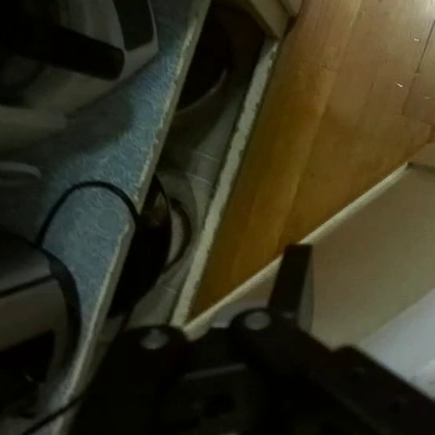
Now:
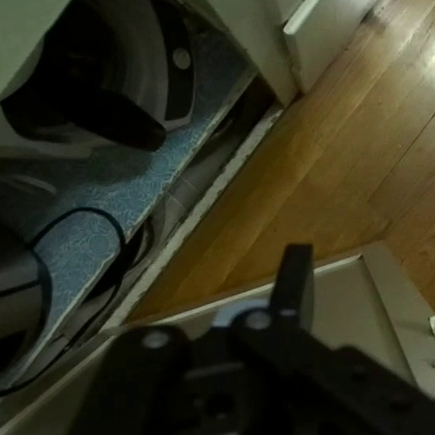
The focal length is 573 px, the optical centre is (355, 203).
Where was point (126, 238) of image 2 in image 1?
[136, 205]
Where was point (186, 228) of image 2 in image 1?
[218, 202]
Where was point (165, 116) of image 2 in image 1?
[126, 46]
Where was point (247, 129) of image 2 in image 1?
[248, 76]
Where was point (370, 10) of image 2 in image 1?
out of view
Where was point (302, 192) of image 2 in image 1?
[328, 126]
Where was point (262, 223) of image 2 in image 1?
[296, 173]
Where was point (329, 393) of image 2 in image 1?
on the gripper
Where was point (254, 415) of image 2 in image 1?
on the gripper
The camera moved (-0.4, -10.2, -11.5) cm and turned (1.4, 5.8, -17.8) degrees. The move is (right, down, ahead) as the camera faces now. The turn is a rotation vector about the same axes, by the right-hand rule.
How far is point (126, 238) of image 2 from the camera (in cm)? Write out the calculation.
Match in image 1: (136, 205)
Lens distortion: small
Corrected for the turn = (136, 205) rotated by (-1.4, -5.8, 17.8) degrees = (76, 140)
Shift in y = 140 - 238 = -98 px
Pixels from centre = 140 - 203 = -63 px
Depth = (focal length * move down - pixels from centre * move ahead) / shift = (573 * (-10.2) - (-63) * (-11.5)) / (-98) = (-5844.6 - 724.5) / (-98) = -6569.1 / (-98) = 67.0 cm
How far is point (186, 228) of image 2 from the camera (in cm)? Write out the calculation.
Match in image 1: (218, 202)
Lens distortion: small
Corrected for the turn = (218, 202) rotated by (-1.4, -5.8, 17.8) degrees = (161, 164)
Shift in y = 164 - 228 = -64 px
Pixels from centre = 164 - 203 = -39 px
Depth = (focal length * move down - pixels from centre * move ahead) / shift = (573 * (-10.2) - (-39) * (-11.5)) / (-64) = (-5844.6 - 448.5) / (-64) = -6293.1 / (-64) = 98.3 cm
